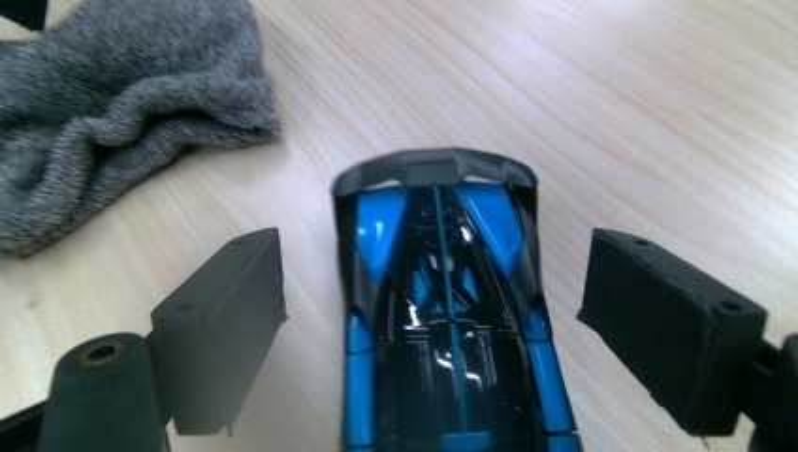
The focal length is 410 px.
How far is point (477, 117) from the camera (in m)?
0.192
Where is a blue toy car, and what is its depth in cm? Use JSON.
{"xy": [443, 311], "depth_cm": 11.7}
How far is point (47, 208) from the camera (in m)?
0.153
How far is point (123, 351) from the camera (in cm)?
6.0
